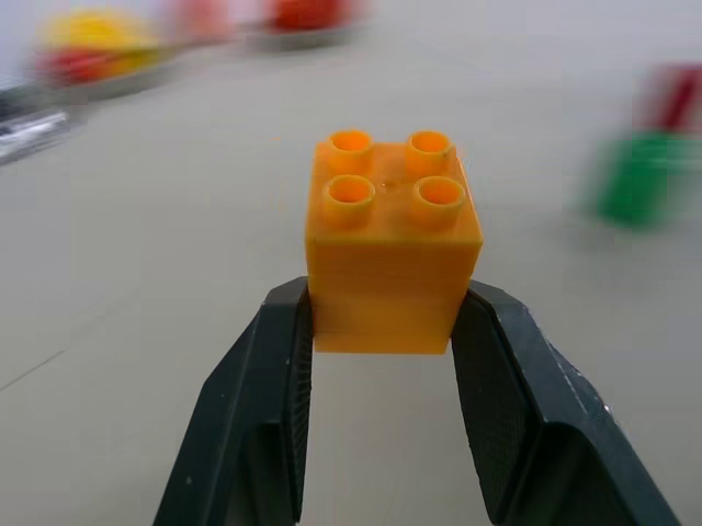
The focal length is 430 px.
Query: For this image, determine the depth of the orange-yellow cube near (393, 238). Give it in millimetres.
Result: 79 millimetres
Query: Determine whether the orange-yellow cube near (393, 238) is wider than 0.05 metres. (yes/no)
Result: no
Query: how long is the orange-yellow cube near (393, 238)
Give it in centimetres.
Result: 4.7 centimetres
